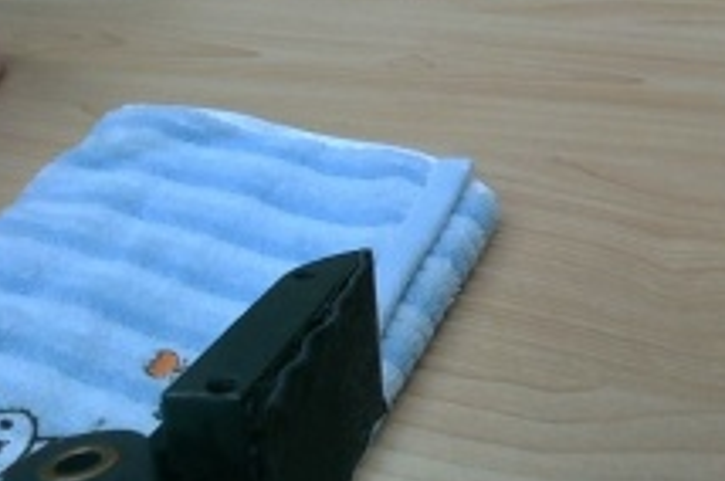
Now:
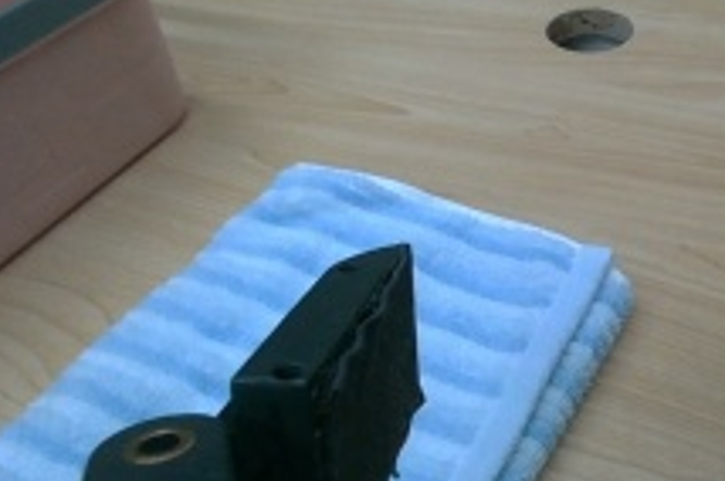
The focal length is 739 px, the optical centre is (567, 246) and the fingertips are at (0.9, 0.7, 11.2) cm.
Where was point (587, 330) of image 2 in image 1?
[445, 243]
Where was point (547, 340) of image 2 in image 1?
[399, 256]
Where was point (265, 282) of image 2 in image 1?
[79, 228]
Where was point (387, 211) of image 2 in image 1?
[226, 145]
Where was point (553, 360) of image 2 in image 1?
[406, 276]
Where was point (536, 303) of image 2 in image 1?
[388, 220]
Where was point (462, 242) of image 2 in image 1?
[308, 168]
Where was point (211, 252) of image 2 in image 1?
[18, 205]
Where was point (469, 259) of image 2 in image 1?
[316, 185]
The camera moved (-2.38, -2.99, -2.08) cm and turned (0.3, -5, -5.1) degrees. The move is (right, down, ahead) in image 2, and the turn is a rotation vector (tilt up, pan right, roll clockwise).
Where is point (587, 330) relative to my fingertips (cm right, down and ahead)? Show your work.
Same point in image 1: (445, 243)
Lens distortion: small
Corrected for the turn = (445, 243) rotated by (-0.3, 5, 5.1) degrees = (511, 239)
Disparity in y = 239 - 330 = -91 px
Pixels from centre = 239 - 246 = -7 px
Depth = (focal length * move down - pixels from centre * move ahead) / disparity = (739 * (-2.99) - (-7) * (-2.08)) / (-91) = (-2209.61 - 14.56) / (-91) = -2224.17 / (-91) = 24.4 cm
Right of the camera = (x - centre x) * depth / focal length = (587 - 567) * 24.4 / 739 = 0.7 cm
Down from the camera = (y - centre y) * depth / focal length = (330 - 246) * 24.4 / 739 = 2.8 cm
Offset = (right, down, depth) - fingertips = (0.7, 2.8, 24.4) - (0.9, 0.7, 11.2) = (-0.2, 2.1, 13.2) cm
If I closed now, would that point be between the fingertips? no
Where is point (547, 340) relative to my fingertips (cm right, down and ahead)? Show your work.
Same point in image 1: (399, 256)
Lens distortion: small
Corrected for the turn = (399, 256) rotated by (-0.3, 5, 5.1) degrees = (465, 248)
Disparity in y = 248 - 340 = -92 px
Pixels from centre = 248 - 246 = 2 px
Depth = (focal length * move down - pixels from centre * move ahead) / disparity = (739 * (-2.99) - 2 * (-2.08)) / (-92) = (-2209.61 - (-4.16)) / (-92) = -2205.45 / (-92) = 24.0 cm
Right of the camera = (x - centre x) * depth / focal length = (547 - 567) * 24.0 / 739 = -0.6 cm
Down from the camera = (y - centre y) * depth / focal length = (340 - 246) * 24.0 / 739 = 3.1 cm
Offset = (right, down, depth) - fingertips = (-0.6, 3.1, 24.0) - (0.9, 0.7, 11.2) = (-1.5, 2.4, 12.8) cm
If I closed now, would that point be between the fingertips? no
